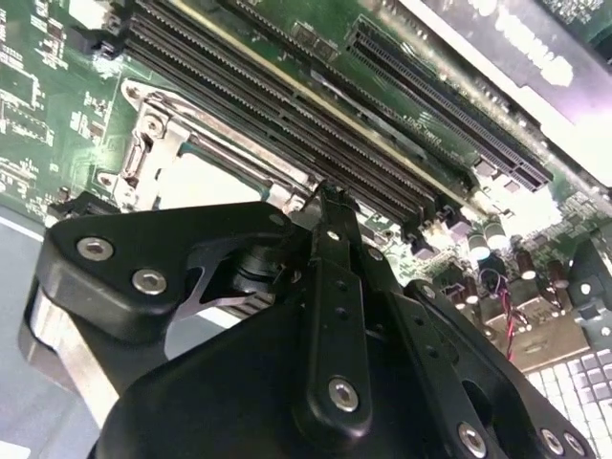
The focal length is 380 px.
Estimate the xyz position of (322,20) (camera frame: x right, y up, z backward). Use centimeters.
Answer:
(0.6, 6.7, -12.2)

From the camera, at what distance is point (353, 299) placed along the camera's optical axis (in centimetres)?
8.7

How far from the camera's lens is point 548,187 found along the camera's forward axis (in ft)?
0.491

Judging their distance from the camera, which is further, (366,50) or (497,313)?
(497,313)

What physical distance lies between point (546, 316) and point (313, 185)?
0.127m

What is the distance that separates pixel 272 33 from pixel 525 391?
12.5 centimetres

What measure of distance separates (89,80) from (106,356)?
128 millimetres

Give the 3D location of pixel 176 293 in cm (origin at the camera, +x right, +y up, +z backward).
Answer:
(-2.4, -1.2, -7.2)

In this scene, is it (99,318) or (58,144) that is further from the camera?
(58,144)

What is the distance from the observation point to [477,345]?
0.100m

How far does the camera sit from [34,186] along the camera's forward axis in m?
0.198

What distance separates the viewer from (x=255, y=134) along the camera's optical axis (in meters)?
0.152

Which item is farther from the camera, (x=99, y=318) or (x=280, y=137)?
(x=280, y=137)

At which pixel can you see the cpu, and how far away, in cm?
(206, 181), 16.6 cm

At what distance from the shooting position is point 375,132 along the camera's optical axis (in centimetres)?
14.2

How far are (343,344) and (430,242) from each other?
9.6cm

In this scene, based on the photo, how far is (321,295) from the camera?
0.084 metres

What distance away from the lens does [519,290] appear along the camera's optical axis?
0.182m
